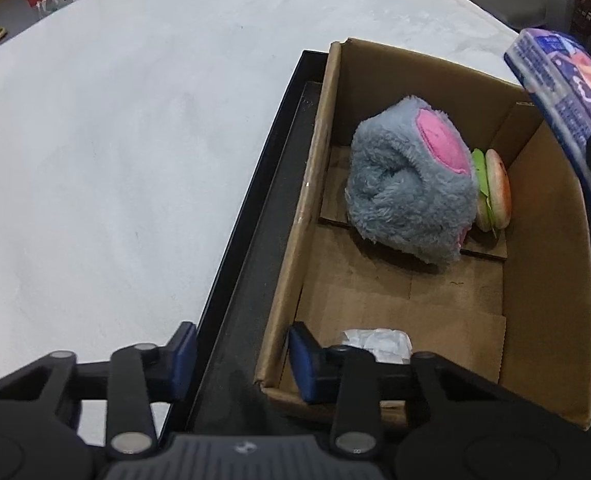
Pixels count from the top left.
Depth to point [107, 161], please.
30.1 cm.
How far is the toy burger at [493, 189] from where the picture was taken?
22.2 cm.
Need the camera-distance difference: the white crumpled wad at [380, 341] minus point [279, 298].
5.5 cm.
Say how far the toy burger at [493, 189] is from point [82, 48].
48.6 cm.
Point [499, 102] and point [40, 54]: which is further from the camera?
Point [40, 54].
State how much farther from the camera point [69, 39] is than point [458, 299].
17.1 cm.
From this vantage point, how far off is point [82, 48]?
39.5 cm.
